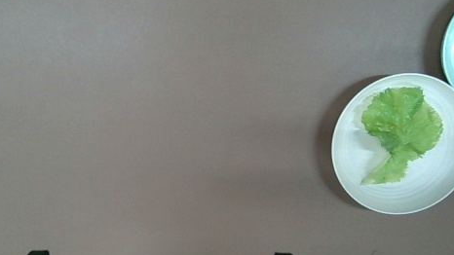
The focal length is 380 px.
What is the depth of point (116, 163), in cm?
62.4
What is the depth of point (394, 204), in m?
0.607
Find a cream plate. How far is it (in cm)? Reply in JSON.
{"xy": [447, 187], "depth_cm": 59.6}
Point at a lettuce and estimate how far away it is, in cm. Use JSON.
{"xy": [401, 127], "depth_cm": 59.2}
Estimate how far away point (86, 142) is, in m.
0.619
